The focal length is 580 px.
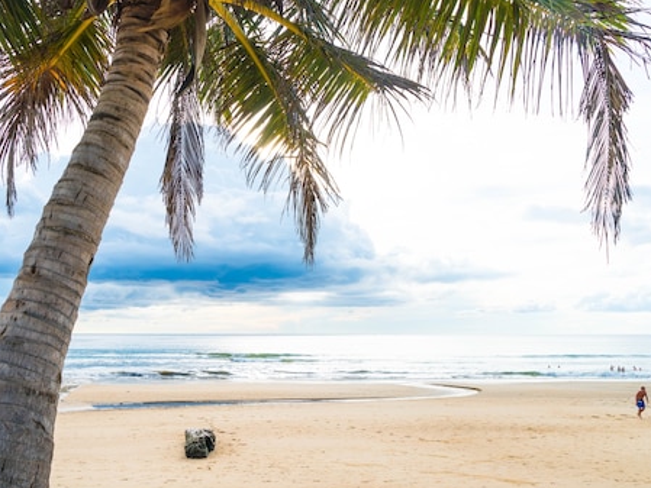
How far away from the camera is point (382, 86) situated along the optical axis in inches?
178

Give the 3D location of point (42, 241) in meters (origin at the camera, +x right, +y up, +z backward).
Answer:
(-1.32, 0.01, -2.62)

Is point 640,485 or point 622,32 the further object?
point 640,485

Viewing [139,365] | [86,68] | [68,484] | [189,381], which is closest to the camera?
[86,68]

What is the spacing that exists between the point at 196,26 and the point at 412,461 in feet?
25.9

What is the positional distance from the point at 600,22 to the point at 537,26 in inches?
13.9

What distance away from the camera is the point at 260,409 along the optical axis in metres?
18.4

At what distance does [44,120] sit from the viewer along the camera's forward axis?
586cm

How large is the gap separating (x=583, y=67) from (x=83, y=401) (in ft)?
67.0

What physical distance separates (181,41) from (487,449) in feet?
29.4

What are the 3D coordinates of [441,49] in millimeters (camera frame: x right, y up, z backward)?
(901, 1521, -4612)

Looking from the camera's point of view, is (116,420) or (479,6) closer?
(479,6)

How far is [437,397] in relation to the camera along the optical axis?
23.3m

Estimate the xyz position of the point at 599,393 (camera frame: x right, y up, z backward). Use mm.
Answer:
(12046, -6607, -26135)

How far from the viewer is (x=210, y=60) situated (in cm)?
585

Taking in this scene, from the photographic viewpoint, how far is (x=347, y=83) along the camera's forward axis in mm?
5162

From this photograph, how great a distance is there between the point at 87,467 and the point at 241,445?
3.06 metres

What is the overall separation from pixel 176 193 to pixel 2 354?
4762mm

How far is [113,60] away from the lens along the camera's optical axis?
132 inches

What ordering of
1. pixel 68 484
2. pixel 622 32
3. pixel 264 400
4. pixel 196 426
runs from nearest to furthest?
pixel 622 32 → pixel 68 484 → pixel 196 426 → pixel 264 400

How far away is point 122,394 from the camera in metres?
22.8

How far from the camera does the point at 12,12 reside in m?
4.31

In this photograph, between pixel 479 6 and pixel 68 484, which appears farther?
pixel 68 484
